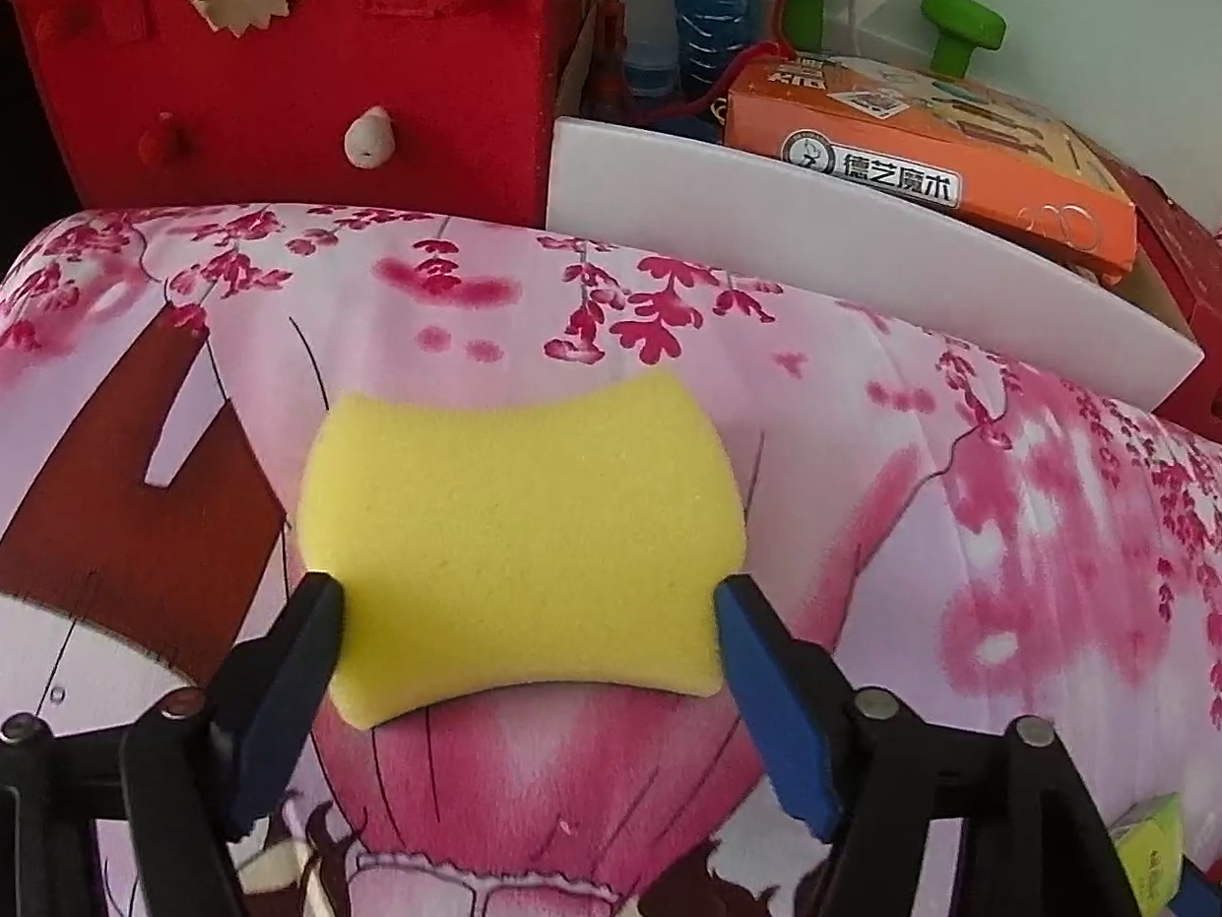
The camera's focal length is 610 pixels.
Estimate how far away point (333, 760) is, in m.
0.116
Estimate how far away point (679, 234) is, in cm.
23.1
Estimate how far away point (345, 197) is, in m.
0.259
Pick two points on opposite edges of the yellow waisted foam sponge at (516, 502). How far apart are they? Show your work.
Actual size ≈ 6.2 cm
Edge pixels: (507, 405), (535, 683)
Size in the image = √((535 − 507)² + (683 − 405)²) = 279 px
